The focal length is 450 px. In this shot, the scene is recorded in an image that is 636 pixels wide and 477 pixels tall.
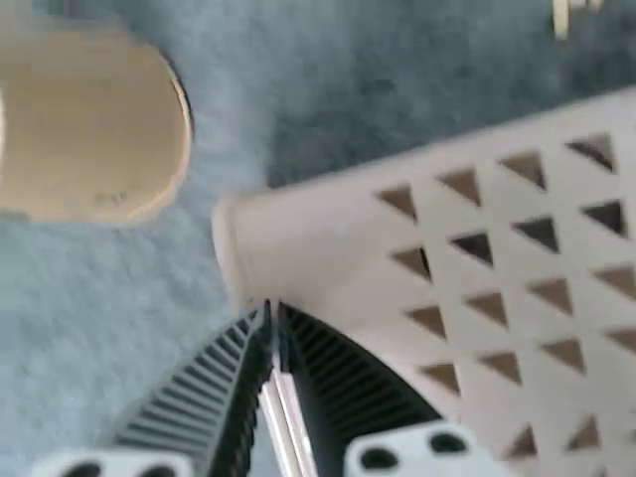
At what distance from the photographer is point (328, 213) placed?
0.130 metres

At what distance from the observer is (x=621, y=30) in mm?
144

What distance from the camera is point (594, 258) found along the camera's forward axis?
11.6 cm

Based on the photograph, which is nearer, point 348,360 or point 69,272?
point 348,360

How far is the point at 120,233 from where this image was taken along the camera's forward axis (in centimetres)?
17.4

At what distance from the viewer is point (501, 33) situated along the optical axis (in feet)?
0.482

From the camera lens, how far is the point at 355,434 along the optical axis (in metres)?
0.080

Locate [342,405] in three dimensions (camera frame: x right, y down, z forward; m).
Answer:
(0.007, 0.033, 0.087)

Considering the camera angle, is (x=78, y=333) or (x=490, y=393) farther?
(x=78, y=333)

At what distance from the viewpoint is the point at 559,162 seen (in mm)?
116

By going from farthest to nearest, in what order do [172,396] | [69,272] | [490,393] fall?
[69,272] → [490,393] → [172,396]

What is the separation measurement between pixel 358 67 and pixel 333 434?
116 mm

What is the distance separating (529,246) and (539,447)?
2.22 inches

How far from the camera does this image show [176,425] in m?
0.082

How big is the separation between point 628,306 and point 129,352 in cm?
17.0

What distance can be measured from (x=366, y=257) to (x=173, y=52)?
97 mm

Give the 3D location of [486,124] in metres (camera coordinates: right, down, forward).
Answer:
(0.061, -0.037, 0.155)

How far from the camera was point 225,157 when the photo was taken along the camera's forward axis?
163 millimetres

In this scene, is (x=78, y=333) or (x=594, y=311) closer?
(x=594, y=311)

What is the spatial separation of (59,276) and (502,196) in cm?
16.4

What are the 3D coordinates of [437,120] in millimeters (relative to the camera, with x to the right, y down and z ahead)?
(44, -38, 155)

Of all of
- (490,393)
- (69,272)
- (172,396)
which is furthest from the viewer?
(69,272)

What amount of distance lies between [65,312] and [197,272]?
59mm
